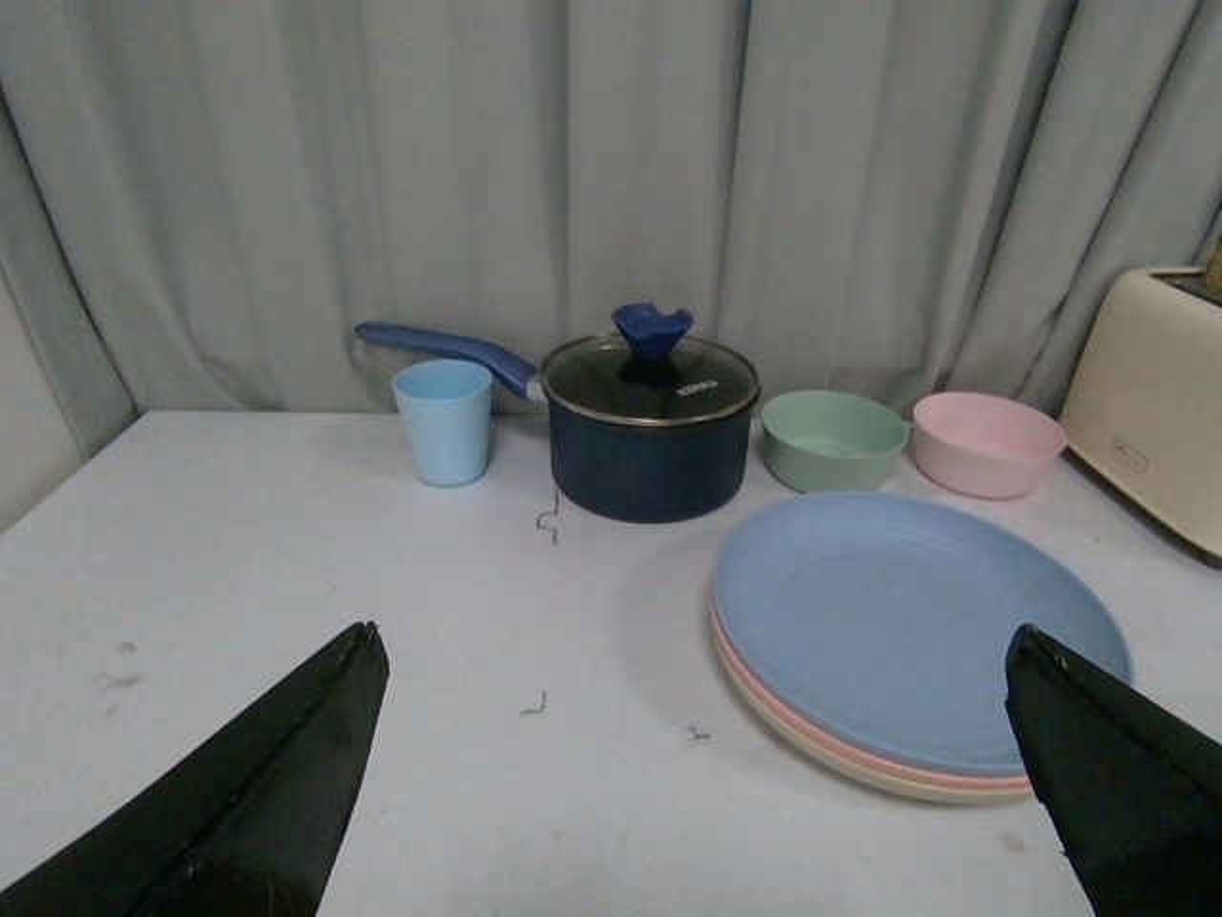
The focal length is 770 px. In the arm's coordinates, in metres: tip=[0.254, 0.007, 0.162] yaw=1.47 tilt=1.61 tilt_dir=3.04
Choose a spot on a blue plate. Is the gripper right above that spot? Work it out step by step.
Blue plate: at (871, 606)
Where the gripper would land: below the picture
Gap right in the picture ≈ 0.166 m
Gap up in the picture ≈ 0.303 m
Picture right, in the arm's axes = (cos(yaw), sin(yaw)) = (cos(1.47), sin(1.47)) = (0.101, 0.995)
Picture up, in the arm's axes = (-sin(yaw), cos(yaw)) = (-0.995, 0.101)
Move = gap right · picture right + gap up · picture up = 0.166 · (0.101, 0.995) + 0.303 · (-0.995, 0.101) = (-0.285, 0.196) m
Target = tip + move = (0.254, 0.007) + (-0.285, 0.196) = (-0.031, 0.203) m
Length of the move = √((-0.285)² + 0.196²) = 0.346 m
Lined up (within 0.02 m)? 0.346 ≥ 0.02, so no
